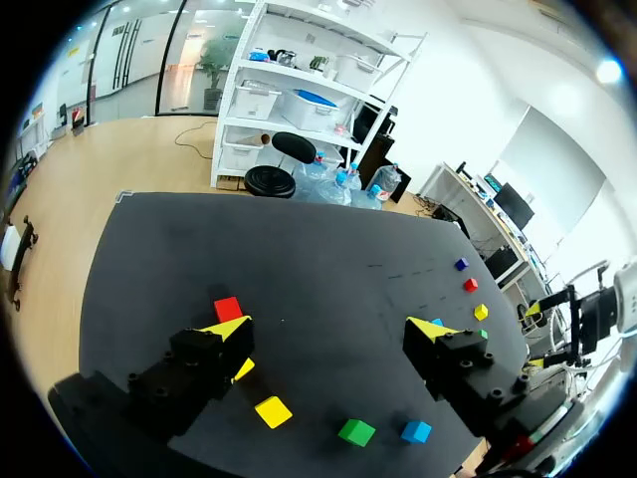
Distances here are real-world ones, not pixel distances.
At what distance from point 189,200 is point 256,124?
1.087m

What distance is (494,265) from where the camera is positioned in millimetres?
1888

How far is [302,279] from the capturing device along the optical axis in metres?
0.333

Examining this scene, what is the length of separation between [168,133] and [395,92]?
2.344 m

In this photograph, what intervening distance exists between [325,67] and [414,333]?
160.1cm

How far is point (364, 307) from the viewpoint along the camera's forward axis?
0.345m

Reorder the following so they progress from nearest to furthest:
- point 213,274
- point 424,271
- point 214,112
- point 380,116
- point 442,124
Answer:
point 213,274 → point 424,271 → point 380,116 → point 442,124 → point 214,112

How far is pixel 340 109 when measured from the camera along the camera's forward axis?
164.7cm

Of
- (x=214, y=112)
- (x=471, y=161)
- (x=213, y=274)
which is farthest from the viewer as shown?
(x=471, y=161)

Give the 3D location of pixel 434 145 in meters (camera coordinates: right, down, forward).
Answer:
(1.363, -1.254, 2.231)

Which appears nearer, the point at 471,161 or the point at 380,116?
the point at 380,116

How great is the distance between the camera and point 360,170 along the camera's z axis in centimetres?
188.6

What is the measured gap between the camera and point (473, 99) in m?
1.729

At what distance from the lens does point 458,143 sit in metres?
2.230

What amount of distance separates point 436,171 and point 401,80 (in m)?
1.737

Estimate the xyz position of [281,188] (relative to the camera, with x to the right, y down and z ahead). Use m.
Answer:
(-0.270, -0.315, 1.155)

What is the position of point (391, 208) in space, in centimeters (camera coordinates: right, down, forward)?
(69.8, -38.5, 221.2)

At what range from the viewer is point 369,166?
1880 millimetres

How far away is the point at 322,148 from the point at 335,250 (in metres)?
1.552

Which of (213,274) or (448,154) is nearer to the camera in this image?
(213,274)

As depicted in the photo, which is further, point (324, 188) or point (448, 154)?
point (448, 154)

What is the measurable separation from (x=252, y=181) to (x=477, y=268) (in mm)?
1157

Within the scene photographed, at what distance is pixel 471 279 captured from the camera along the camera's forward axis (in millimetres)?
516
